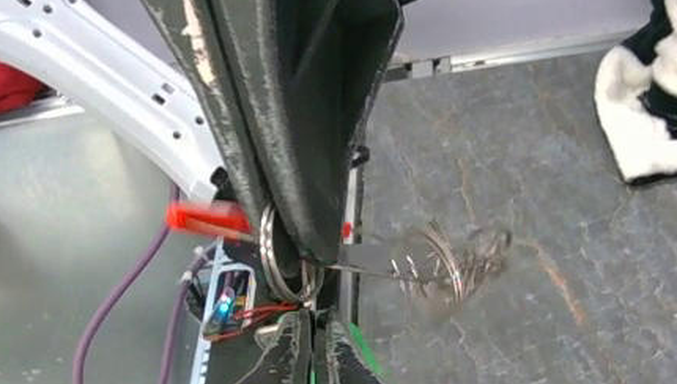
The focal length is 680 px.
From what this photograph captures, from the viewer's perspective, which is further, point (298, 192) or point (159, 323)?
point (159, 323)

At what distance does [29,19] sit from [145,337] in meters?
0.27

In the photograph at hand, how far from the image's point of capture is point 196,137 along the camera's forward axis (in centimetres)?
44.6

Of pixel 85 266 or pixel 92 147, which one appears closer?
pixel 85 266

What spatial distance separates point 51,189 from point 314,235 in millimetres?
653

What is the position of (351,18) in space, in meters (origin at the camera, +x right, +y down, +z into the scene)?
(0.003, -0.044, 0.177)

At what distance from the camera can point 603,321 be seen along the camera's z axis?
0.48 meters

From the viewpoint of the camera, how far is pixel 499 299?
0.51m

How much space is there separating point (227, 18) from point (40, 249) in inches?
23.72

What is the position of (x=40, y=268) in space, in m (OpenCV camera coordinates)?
(-0.290, 0.074, 0.647)

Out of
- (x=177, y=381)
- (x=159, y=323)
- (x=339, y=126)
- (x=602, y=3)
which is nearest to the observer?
(x=339, y=126)

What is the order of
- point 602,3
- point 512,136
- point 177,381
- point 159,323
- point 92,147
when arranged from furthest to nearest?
point 92,147
point 602,3
point 512,136
point 159,323
point 177,381

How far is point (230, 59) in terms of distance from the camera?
138 mm

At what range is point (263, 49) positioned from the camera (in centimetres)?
13.4

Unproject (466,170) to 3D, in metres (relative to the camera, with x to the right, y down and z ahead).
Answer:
(0.112, -0.017, 0.603)

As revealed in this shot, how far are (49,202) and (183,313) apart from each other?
0.24 metres

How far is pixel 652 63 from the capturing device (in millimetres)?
587

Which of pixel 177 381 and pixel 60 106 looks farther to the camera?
pixel 60 106

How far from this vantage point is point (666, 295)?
48.6 centimetres

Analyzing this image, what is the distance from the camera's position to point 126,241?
2.111 feet

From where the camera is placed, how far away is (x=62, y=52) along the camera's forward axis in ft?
1.44

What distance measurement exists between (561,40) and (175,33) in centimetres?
61.8

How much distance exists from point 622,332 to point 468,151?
0.21 metres
